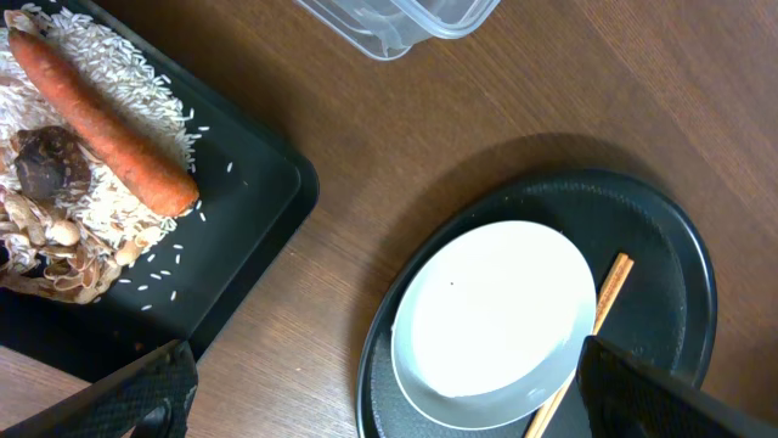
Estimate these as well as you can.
Operator: Which way should the end effector shift to line up with the white bowl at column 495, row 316, left or right?
Robot: Right.
Operator: Which way should the end effector shift to line up with the carrot, left or right?
Robot: Left.
Operator: Advance the TCP 40 centimetres along its approach direction: would it remain short of the white bowl?
Robot: No.
Operator: How far forward is the carrot, measured from the fingertips along where the gripper points, in cm?
Robot: Approx. 14.2 centimetres.
